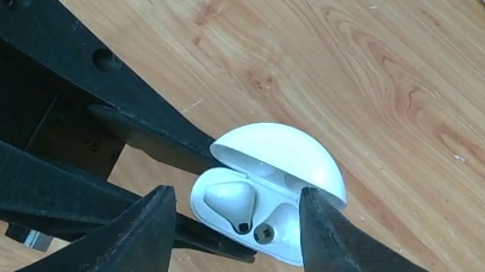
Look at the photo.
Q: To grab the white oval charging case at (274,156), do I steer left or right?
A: right
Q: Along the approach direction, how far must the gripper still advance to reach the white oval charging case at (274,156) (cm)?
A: 0.7cm
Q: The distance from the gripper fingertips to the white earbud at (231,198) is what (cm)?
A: 0.5cm
